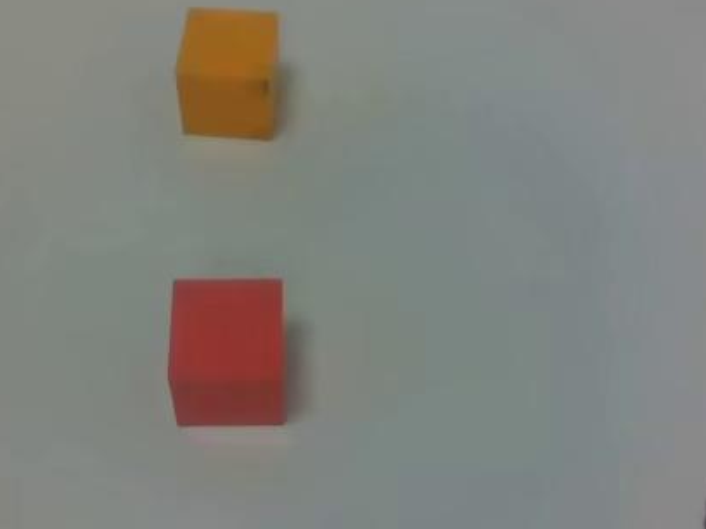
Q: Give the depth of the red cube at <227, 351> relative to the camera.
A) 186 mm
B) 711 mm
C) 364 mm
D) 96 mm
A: C) 364 mm
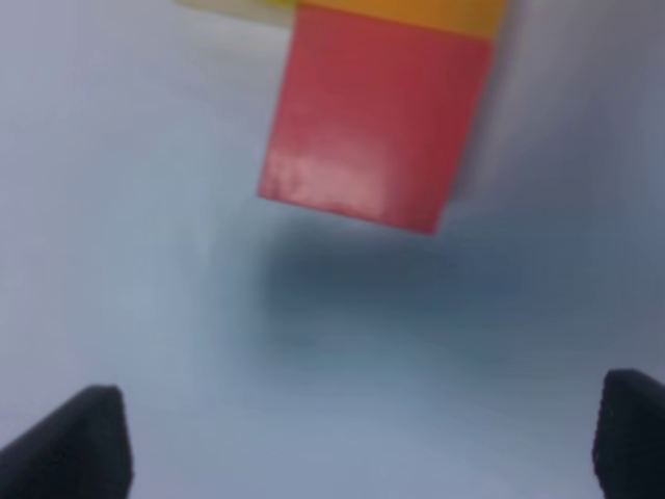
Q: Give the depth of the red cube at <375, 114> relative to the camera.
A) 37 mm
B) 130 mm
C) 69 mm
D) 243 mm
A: B) 130 mm
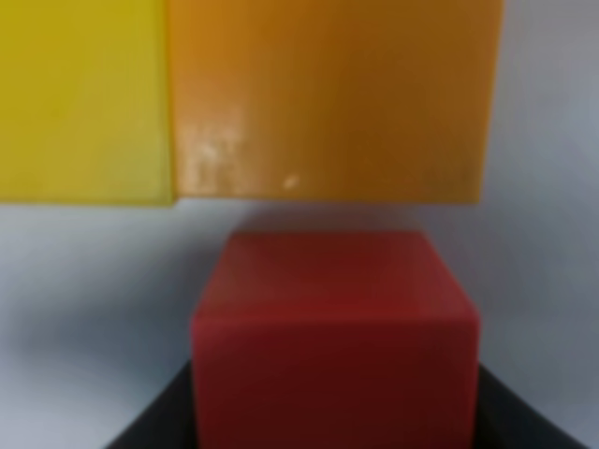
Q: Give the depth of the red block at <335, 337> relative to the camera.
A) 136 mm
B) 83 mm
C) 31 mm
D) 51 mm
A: B) 83 mm
